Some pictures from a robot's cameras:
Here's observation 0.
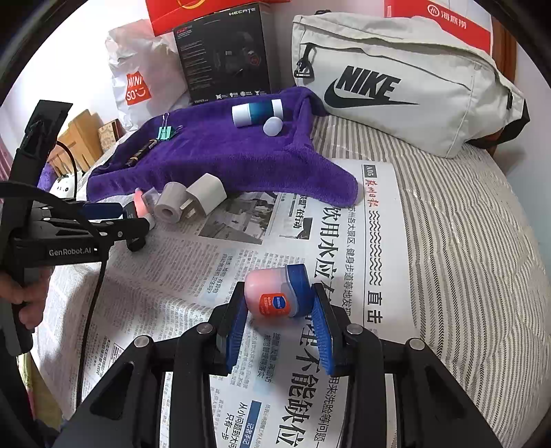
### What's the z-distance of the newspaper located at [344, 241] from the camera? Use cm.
15.8

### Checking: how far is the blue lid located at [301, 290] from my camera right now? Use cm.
9.9

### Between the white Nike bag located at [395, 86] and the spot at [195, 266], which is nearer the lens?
spot at [195, 266]

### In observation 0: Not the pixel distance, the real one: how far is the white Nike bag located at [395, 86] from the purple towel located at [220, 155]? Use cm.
24.0

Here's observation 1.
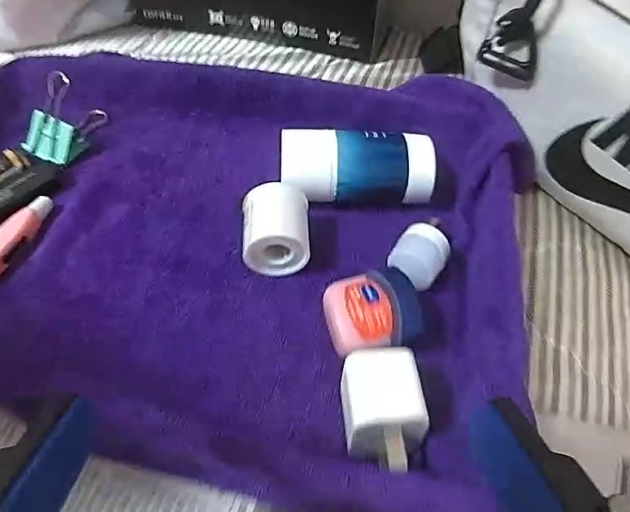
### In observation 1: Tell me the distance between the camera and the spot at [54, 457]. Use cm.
8.0

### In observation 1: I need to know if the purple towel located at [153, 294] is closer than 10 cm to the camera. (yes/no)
no

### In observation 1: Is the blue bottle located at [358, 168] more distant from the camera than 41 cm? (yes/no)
no

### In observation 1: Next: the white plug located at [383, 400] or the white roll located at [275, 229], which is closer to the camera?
white plug

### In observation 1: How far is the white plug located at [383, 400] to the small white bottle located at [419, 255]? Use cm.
7.4

